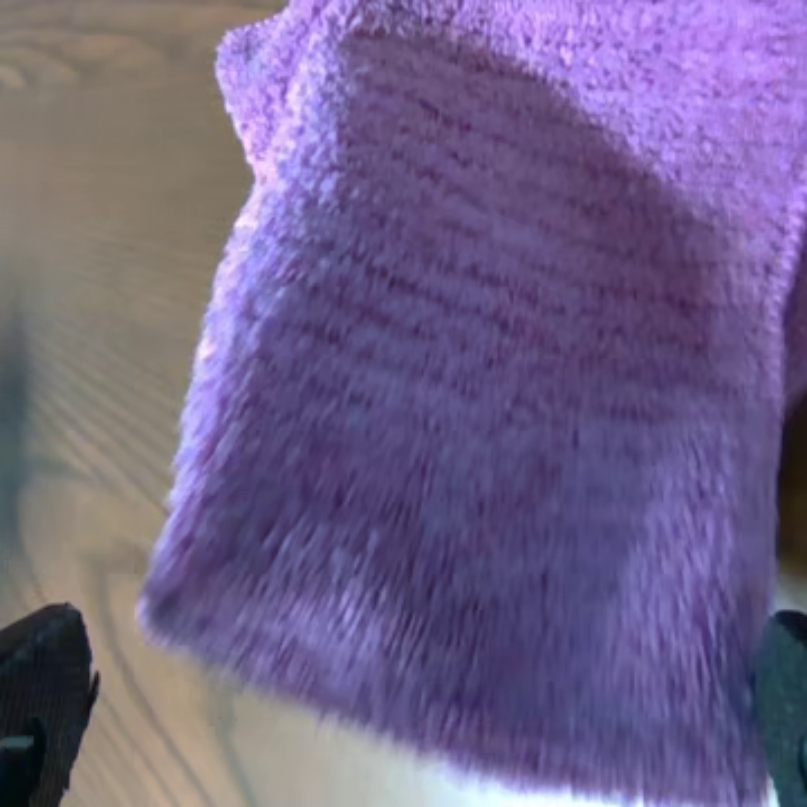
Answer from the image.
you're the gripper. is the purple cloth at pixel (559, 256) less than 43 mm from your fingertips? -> No
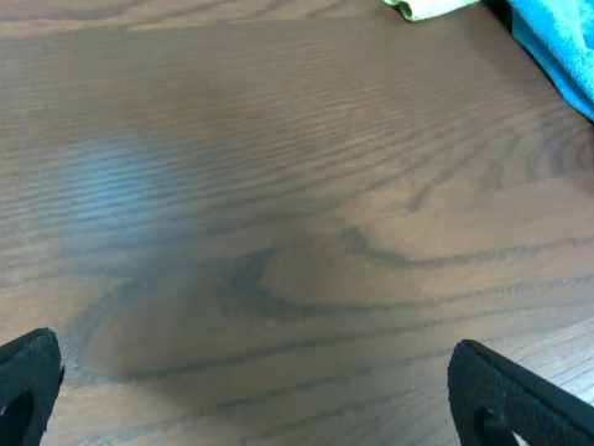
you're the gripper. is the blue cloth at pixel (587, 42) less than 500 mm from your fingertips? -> Yes
